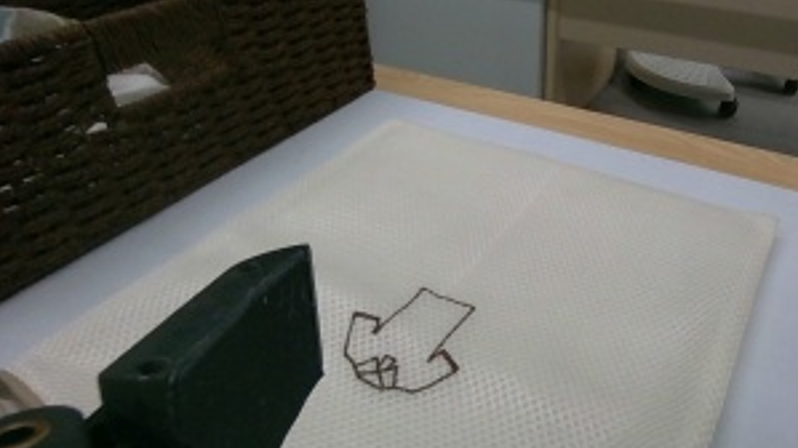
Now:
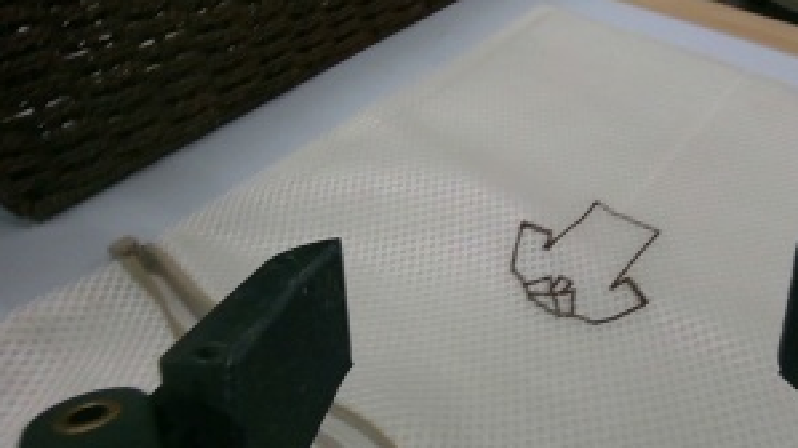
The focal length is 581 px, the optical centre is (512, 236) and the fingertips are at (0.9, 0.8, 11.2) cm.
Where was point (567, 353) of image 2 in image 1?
[386, 421]
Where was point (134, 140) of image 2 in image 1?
out of view
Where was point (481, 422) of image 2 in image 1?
out of view
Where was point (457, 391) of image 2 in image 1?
out of view
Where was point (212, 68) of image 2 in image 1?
[72, 203]
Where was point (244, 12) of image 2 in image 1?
[102, 152]
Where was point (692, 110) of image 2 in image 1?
[514, 200]
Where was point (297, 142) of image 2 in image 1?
[157, 262]
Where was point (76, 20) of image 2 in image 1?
out of view
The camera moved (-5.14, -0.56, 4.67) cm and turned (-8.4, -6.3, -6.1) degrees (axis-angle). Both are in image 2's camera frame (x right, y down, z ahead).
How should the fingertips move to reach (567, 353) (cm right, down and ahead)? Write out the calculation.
In image 1: (386, 421)
Lens distortion: small
Without the rotation = (386, 421) rotated by (8.4, 6.3, 6.1) degrees = (441, 318)
Shift in x = 441 - 567 = -126 px
Pixels from centre = 441 - 512 = -71 px
Depth = (focal length * move right - pixels from centre * move ahead) / shift = (581 * (-5.14) - (-71) * 4.67) / (-126) = (-2986.34 - (-331.57)) / (-126) = -2654.77 / (-126) = 21.1 cm
Right of the camera = (x - centre x) * depth / focal length = (567 - 512) * 21.1 / 581 = 2.0 cm
Down from the camera = (y - centre y) * depth / focal length = (353 - 236) * 21.1 / 581 = 4.2 cm
Offset = (right, down, depth) - fingertips = (2.0, 4.2, 21.1) - (0.9, 0.8, 11.2) = (1.1, 3.4, 9.9) cm
If I closed now, would that point be between the fingertips? no
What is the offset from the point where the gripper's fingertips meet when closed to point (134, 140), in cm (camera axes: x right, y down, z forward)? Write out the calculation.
In image 1: out of view, so can't triangulate
Depth ≈ 27.0 cm
Right of the camera = (x - centre x) * depth / focal length = (134 - 512) * 27.0 / 581 = -17.6 cm
Down from the camera = (y - centre y) * depth / focal length = (140 - 236) * 27.0 / 581 = -4.5 cm
Offset = (right, down, depth) - fingertips = (-17.6, -4.5, 27.0) - (0.9, 0.8, 11.2) = (-18.5, -5.3, 15.8) cm
If I closed now, would that point be between the fingertips? no
